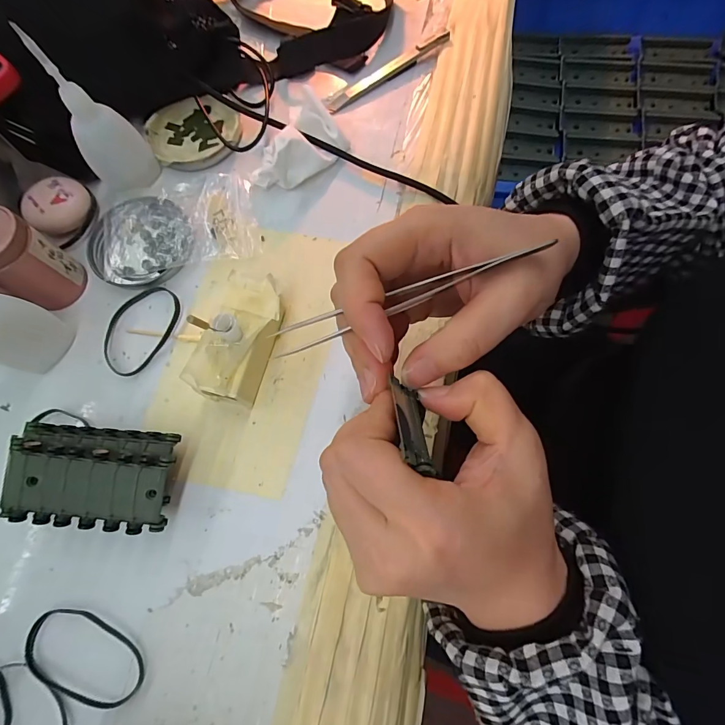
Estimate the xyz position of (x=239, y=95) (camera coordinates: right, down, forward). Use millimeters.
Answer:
(-112, -243, 357)

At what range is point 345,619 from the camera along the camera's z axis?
22.3cm

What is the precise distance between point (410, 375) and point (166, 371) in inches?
7.74

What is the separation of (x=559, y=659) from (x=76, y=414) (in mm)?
311

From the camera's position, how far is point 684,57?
1.791ft

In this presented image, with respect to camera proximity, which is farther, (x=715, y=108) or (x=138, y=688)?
(x=715, y=108)

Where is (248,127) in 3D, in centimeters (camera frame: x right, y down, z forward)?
(-10.0, -20.5, 34.3)

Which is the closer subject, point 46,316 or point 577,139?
point 46,316

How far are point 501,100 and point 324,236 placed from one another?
19.7 cm

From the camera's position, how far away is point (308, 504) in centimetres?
24.8

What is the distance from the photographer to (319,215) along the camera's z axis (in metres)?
0.316

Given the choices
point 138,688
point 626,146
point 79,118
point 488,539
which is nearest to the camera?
point 488,539

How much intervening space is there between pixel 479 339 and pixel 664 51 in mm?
690

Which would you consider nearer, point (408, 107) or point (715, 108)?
point (408, 107)

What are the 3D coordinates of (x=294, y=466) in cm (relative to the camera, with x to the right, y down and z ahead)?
(-4.5, 6.8, 25.7)

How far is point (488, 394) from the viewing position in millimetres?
158

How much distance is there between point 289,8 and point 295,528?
472 mm

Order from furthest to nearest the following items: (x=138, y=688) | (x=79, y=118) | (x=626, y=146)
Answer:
(x=626, y=146) → (x=79, y=118) → (x=138, y=688)

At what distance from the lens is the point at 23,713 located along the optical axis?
0.725 feet

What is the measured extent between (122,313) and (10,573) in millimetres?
179

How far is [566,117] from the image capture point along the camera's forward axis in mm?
534

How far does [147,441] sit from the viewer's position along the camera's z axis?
23.8 centimetres

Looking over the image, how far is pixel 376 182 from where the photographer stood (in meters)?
0.319
